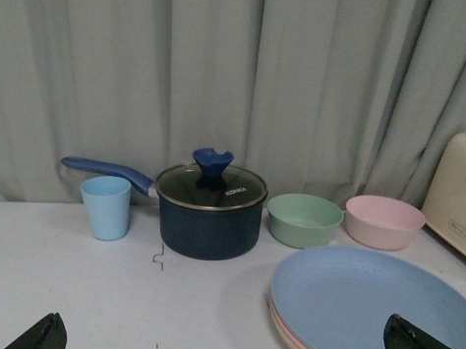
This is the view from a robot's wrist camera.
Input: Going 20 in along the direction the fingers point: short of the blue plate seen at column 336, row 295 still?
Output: no
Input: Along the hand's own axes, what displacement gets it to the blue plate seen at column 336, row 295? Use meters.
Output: Go 0.187 m right, 0.243 m down and 0.310 m forward.
